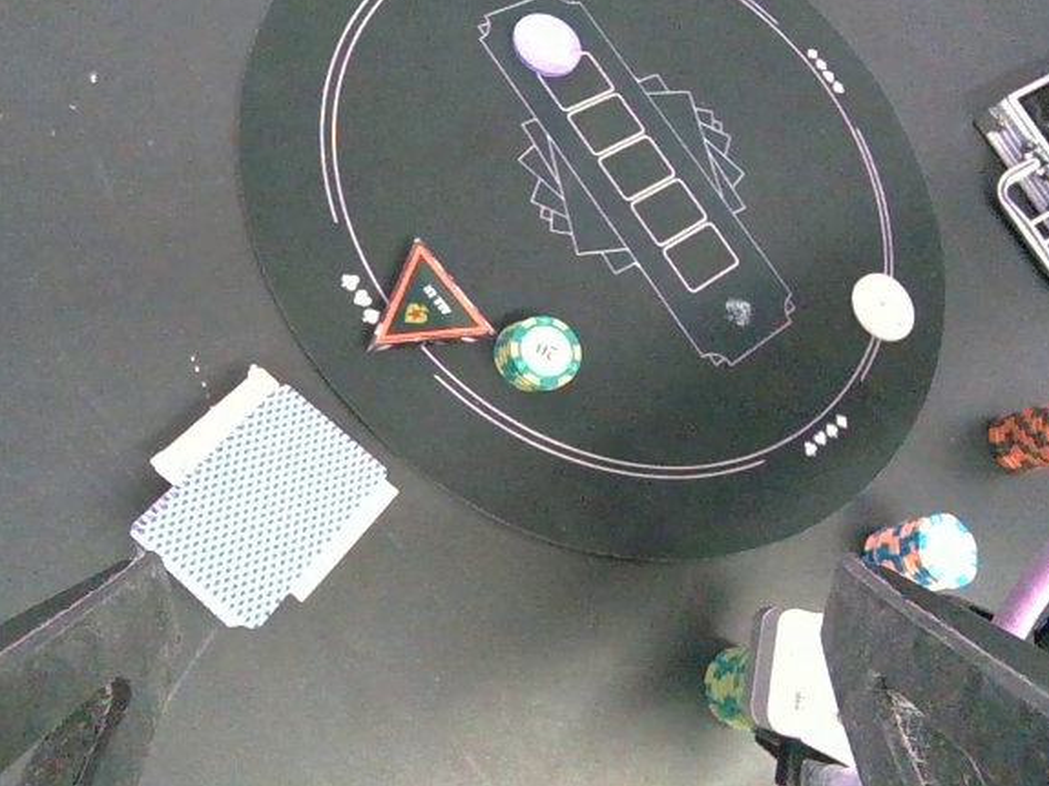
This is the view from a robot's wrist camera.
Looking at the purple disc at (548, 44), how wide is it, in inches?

1.8 in

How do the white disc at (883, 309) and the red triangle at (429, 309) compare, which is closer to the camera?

The red triangle

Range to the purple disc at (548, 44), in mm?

466 mm

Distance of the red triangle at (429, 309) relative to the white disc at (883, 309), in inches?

12.5 in

